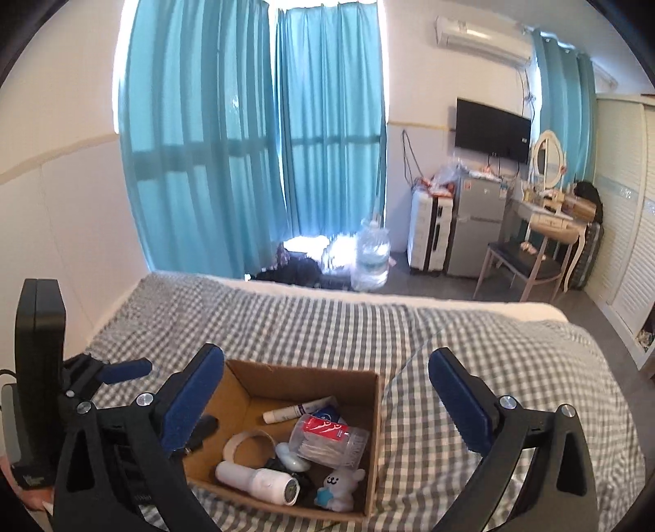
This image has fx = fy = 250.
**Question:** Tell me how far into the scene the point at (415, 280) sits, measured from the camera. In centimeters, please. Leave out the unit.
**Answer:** 188.1

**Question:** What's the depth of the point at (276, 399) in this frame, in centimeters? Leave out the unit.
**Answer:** 38.0

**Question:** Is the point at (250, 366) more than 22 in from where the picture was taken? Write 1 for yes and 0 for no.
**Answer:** 0

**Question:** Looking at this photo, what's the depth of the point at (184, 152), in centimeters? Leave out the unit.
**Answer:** 98.1

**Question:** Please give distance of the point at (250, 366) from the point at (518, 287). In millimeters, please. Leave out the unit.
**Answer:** 2154

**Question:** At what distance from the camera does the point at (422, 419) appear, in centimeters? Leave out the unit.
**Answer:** 30.5

